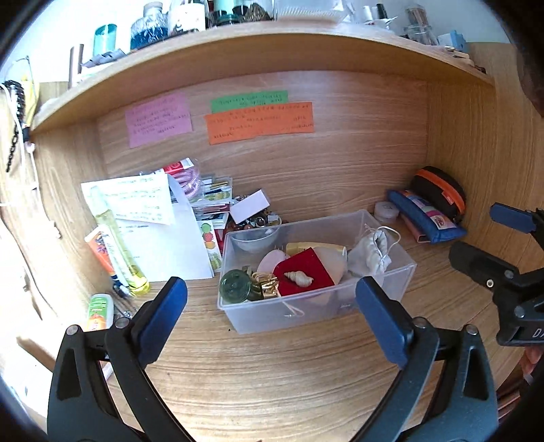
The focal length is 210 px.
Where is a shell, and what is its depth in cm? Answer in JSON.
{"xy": [303, 277], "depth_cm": 25.1}
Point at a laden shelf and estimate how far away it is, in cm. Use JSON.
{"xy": [238, 61], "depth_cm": 22.1}
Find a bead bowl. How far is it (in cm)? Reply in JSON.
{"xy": [252, 221], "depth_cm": 39.5}
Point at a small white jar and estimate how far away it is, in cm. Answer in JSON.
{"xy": [386, 210], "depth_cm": 44.4}
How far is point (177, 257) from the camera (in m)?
0.342
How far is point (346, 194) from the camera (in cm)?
46.4
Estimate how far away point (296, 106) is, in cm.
36.0
